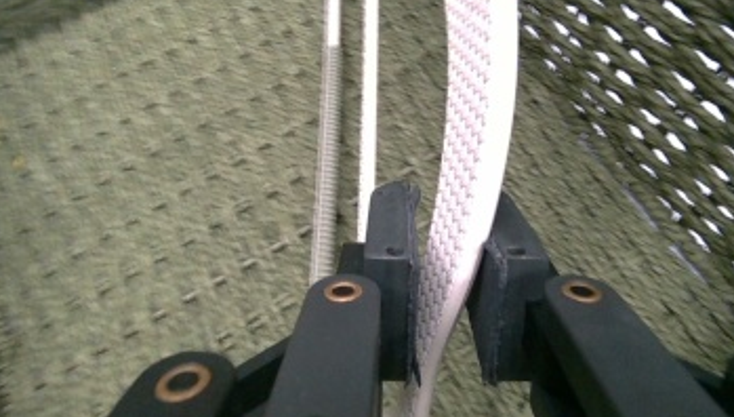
is the surface at (724, 361) nearer to camera compared to the surface at (211, 253)
[A] Yes
[B] No
Answer: [A]
Estimate the distance that separates the surface at (568, 26) and the surface at (62, 390).
[A] 24 cm
[B] 3 cm
[C] 12 cm
[D] 6 cm
Answer: [A]
Which sits closer to the camera, the surface at (19, 394) or the surface at (398, 276), in this frame?
[A] the surface at (398, 276)
[B] the surface at (19, 394)
Answer: [A]
What is the distance between the camera and the surface at (541, 180)?
[A] 9 cm
[B] 2 cm
[C] 4 cm
[D] 18 cm
Answer: [D]
Give me the depth of the surface at (62, 390).
[A] 4 cm
[B] 9 cm
[C] 18 cm
[D] 2 cm
Answer: [C]
Can you tell how far the surface at (568, 26) is from the camera?
[A] 16 cm
[B] 10 cm
Answer: [A]
